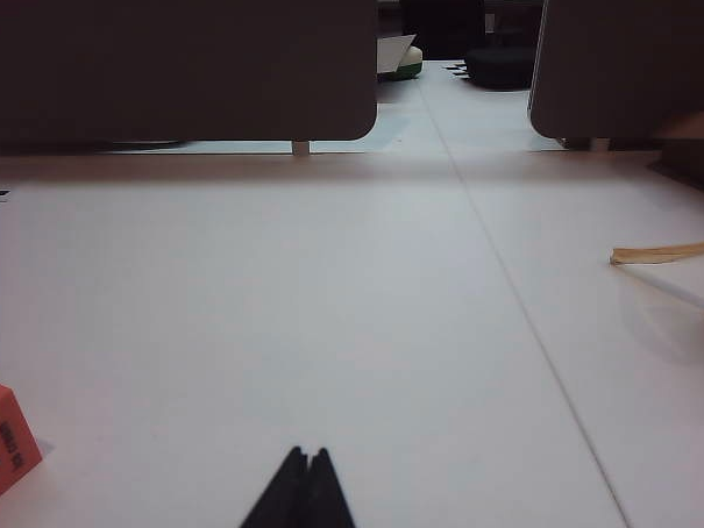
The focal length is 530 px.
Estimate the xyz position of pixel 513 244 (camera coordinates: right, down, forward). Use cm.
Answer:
(15.1, -1.8, 49.3)

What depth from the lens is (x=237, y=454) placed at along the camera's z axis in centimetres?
28.6

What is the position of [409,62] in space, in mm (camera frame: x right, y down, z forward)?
(125, -444, 1166)

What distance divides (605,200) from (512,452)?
1.302 ft

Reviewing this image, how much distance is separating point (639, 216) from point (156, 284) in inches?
18.73

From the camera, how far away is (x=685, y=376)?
0.335 metres

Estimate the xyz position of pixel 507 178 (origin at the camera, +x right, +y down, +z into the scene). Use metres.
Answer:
(0.190, -0.104, 0.643)

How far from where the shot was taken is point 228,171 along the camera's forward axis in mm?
670

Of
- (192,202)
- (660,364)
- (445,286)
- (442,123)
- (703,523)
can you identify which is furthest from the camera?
(442,123)

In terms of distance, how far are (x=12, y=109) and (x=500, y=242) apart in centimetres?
63.0

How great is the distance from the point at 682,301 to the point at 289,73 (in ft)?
1.629

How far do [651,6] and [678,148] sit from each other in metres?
0.172

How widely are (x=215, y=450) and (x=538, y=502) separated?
16.8 cm

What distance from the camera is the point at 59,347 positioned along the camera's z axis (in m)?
0.368

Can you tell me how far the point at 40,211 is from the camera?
0.569 metres

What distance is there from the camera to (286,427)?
302 mm

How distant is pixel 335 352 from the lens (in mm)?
359

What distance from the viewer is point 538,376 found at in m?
0.337

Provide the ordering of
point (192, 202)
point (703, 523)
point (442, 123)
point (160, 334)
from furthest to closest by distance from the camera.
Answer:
point (442, 123), point (192, 202), point (160, 334), point (703, 523)

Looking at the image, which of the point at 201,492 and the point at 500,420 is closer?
the point at 201,492

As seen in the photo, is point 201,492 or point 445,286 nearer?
point 201,492

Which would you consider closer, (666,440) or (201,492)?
(201,492)

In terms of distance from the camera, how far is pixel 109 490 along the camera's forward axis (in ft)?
0.879
